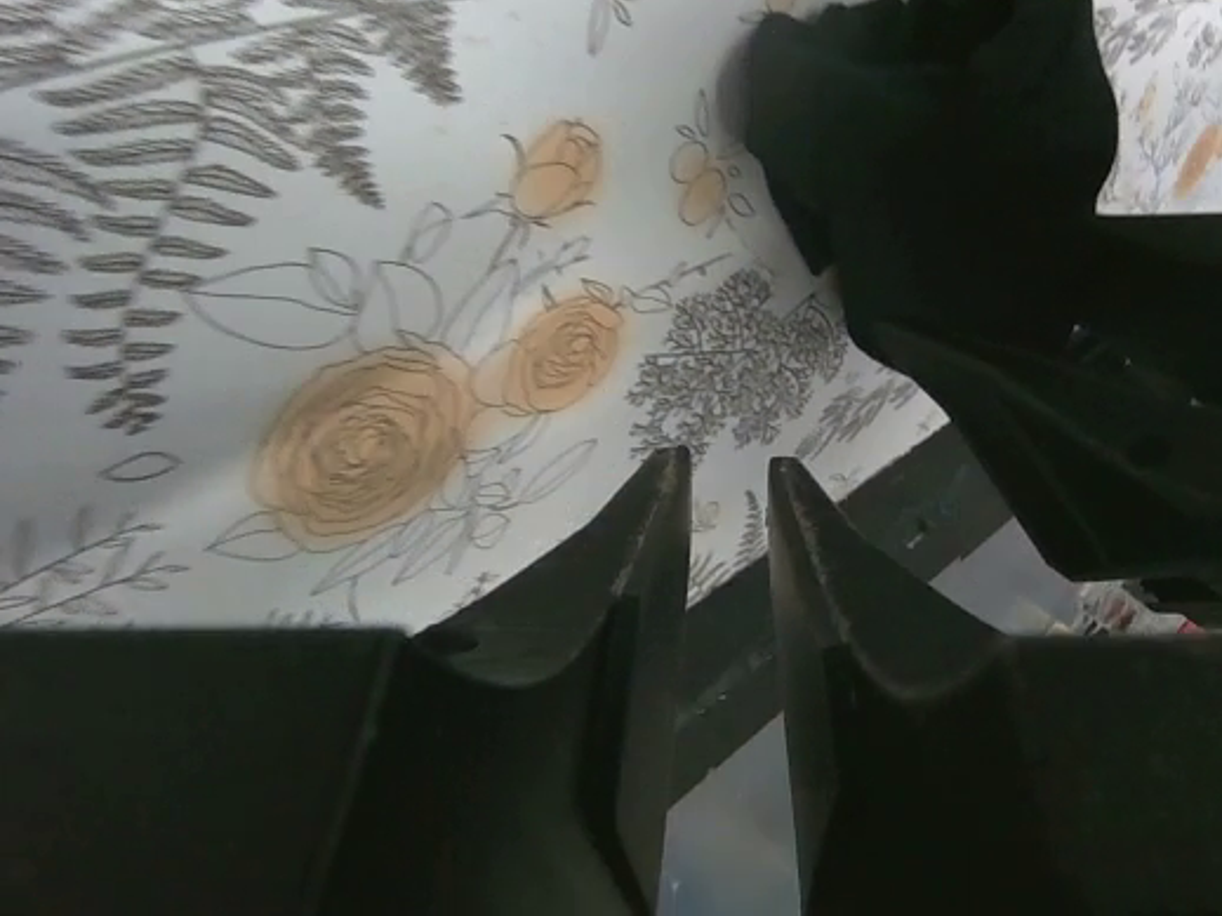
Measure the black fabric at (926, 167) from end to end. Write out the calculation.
Real size: about 7.1 cm
Endpoints: (775, 201), (1118, 125)
Size in the image = sqrt((1118 - 775)^2 + (201 - 125)^2) = 351 px
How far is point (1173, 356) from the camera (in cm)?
22.3
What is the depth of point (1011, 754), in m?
0.031
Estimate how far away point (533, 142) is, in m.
0.152
